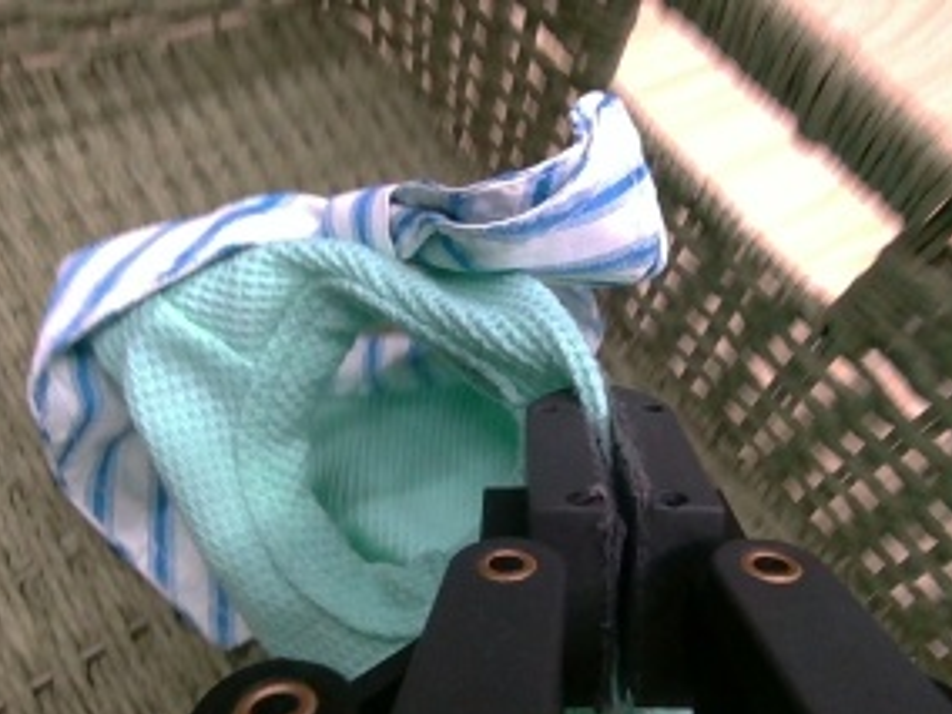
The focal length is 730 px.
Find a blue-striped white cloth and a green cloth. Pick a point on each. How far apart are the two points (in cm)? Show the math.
Blue-striped white cloth: at (551, 232), depth ≈ 11.0 cm
Green cloth: at (323, 484), depth ≈ 13.9 cm
Gap in the image plane ≈ 5.9 cm
Depth gap = 13.9 - 11.0 = 2.9 cm
Total distance = √(gap in the image plane² + depth gap²) = √(5.9² + 2.9²) = 6.6 cm
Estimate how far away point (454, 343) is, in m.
0.117
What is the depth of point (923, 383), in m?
0.155
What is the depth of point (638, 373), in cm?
23.3
